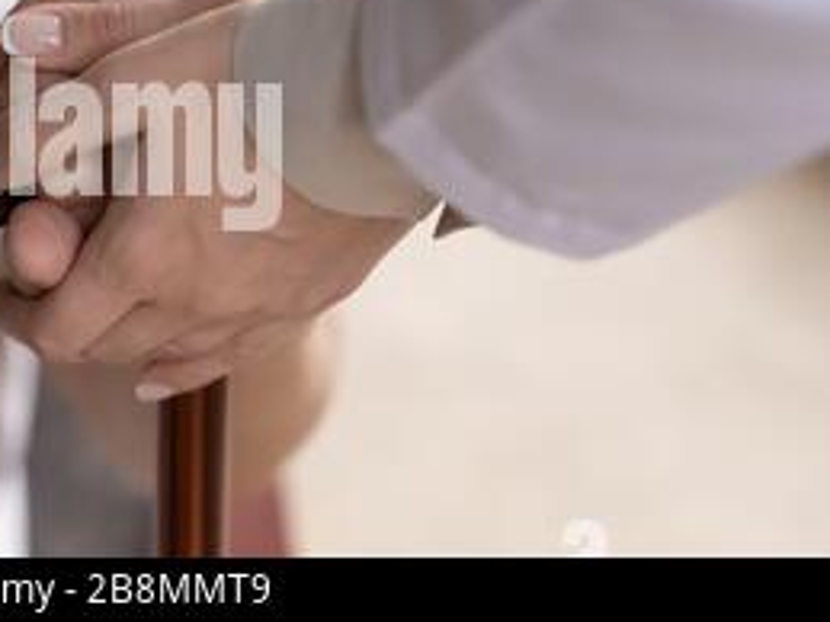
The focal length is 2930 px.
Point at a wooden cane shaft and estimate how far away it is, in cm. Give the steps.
Pixel: (193, 476)
Endpoints: (190, 556), (197, 392)
Span in the image = √((197 − 190)² + (556 − 392)²) = 164 px
Real span ≈ 6.0 cm
Distance from the camera = focal length × real span / span in the image = 2930 × 6.0 / 164 = 107.2 cm
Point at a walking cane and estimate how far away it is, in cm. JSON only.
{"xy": [177, 415], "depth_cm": 106.8}
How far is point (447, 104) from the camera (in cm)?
85.9
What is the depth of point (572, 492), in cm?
178.7
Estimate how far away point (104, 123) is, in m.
0.975
